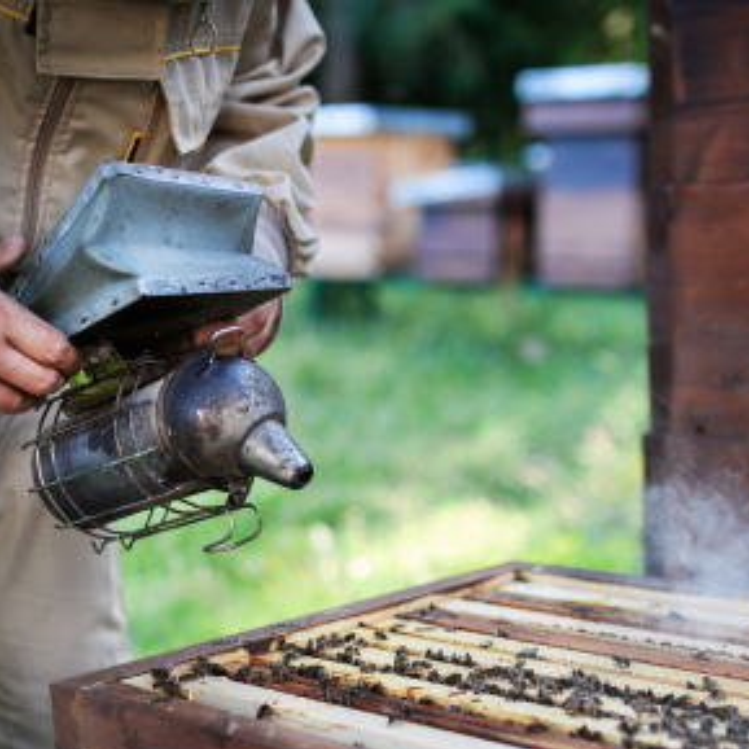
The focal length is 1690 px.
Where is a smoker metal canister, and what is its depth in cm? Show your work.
Position in the image: (169, 444)
Edge pixels: (34, 483), (283, 413)
Span in pixels = √((283 − 34)² + (483 − 413)²) = 259 px
True span ≈ 18.7 cm
Depth = focal length × true span ÷ span in pixels = 1690 × 18.7 ÷ 259 = 122.0 cm
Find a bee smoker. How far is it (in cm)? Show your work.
Position in the image: (151, 361)
Edge pixels: (151, 169), (161, 532)
Span in pixels = √((161 − 151)² + (532 − 169)²) = 363 px
True span ≈ 26.5 cm
Depth = focal length × true span ÷ span in pixels = 1690 × 26.5 ÷ 363 = 123.4 cm
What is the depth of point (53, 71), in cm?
132.5
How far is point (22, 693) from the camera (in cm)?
158.0
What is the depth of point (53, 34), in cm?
131.5
